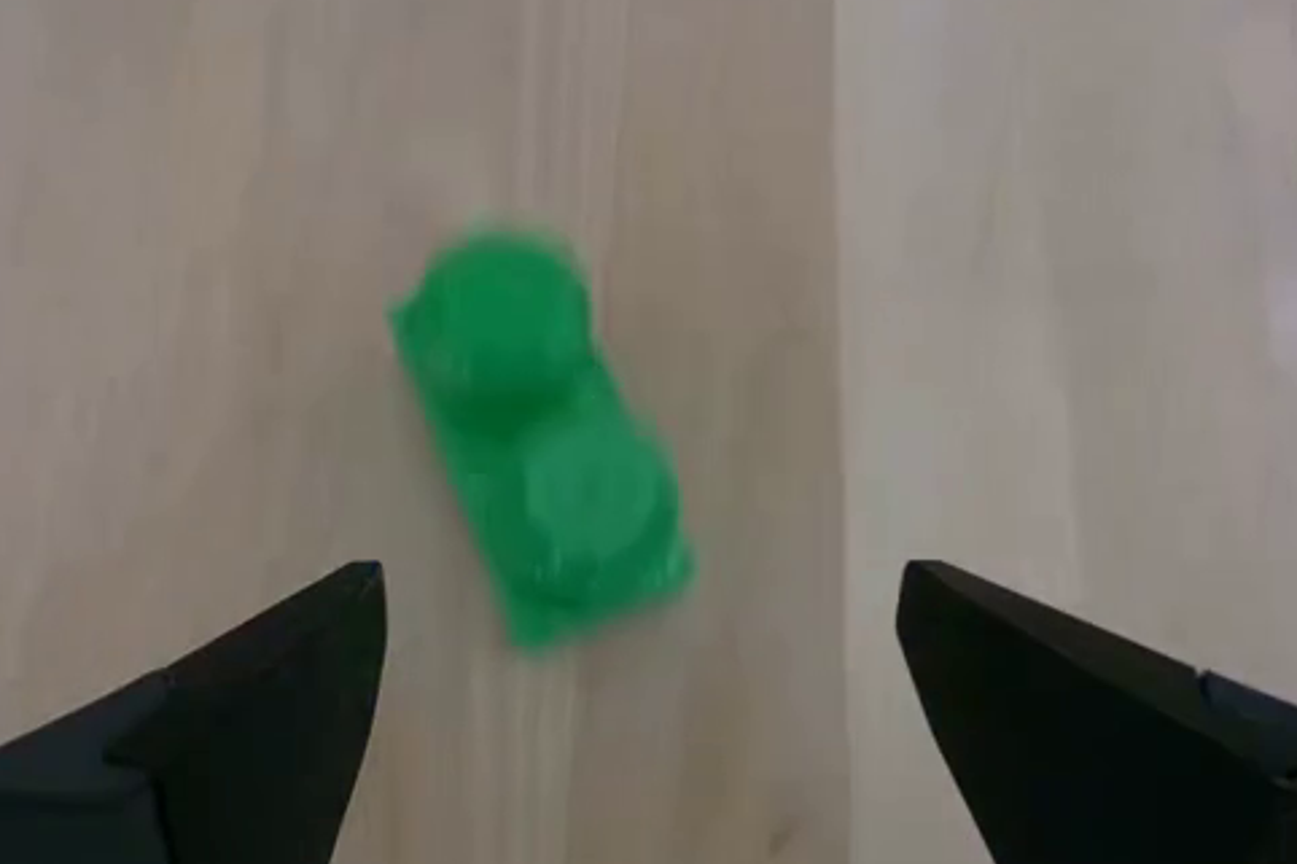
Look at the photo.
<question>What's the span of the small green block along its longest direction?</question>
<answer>It's about 64 millimetres long.</answer>
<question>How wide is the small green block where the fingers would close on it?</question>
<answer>The small green block: about 29 millimetres.</answer>
